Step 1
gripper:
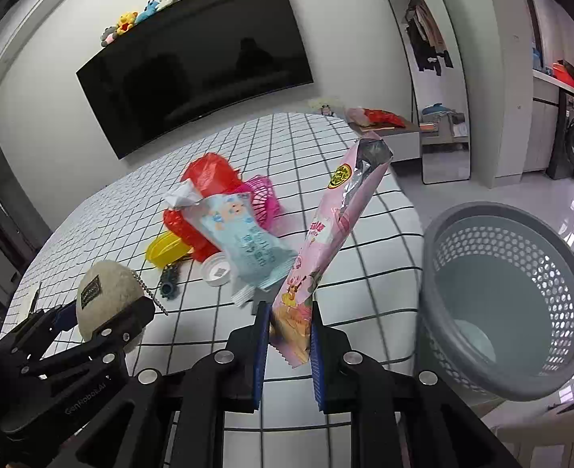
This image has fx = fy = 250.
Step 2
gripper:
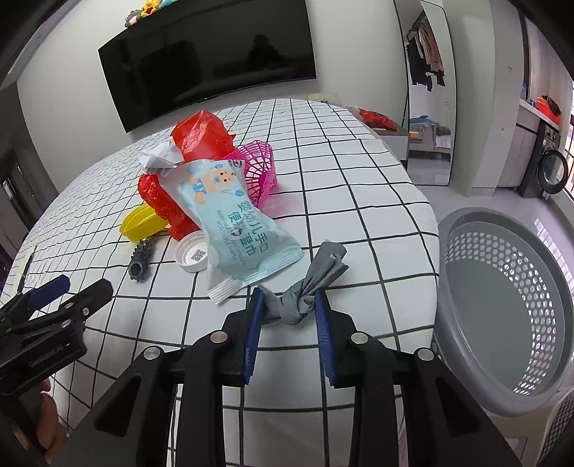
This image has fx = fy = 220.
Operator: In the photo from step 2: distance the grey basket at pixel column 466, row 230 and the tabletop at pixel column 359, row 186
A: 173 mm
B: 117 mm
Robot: A
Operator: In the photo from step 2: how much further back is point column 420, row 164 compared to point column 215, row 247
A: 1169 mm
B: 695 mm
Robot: A
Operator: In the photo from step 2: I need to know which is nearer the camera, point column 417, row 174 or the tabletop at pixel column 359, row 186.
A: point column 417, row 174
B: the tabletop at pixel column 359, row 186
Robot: B
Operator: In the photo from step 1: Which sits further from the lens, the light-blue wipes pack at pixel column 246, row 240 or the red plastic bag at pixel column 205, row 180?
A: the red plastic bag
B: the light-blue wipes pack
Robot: A
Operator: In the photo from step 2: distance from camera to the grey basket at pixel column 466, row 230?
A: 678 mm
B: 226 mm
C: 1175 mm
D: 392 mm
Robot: B
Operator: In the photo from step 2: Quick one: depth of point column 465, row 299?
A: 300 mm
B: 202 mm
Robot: A
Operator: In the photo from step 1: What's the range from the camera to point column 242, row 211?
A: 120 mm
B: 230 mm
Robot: B
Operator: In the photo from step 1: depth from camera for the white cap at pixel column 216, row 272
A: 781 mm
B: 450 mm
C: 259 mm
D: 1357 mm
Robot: C
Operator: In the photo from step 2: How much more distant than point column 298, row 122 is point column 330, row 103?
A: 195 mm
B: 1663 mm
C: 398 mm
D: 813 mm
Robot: D
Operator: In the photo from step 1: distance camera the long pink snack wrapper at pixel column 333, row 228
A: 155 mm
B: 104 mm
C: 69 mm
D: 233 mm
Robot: B
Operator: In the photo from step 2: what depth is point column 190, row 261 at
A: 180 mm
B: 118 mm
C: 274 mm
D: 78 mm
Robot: A
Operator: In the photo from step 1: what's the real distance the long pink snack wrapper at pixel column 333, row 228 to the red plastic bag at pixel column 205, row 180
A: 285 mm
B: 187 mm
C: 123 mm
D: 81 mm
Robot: B
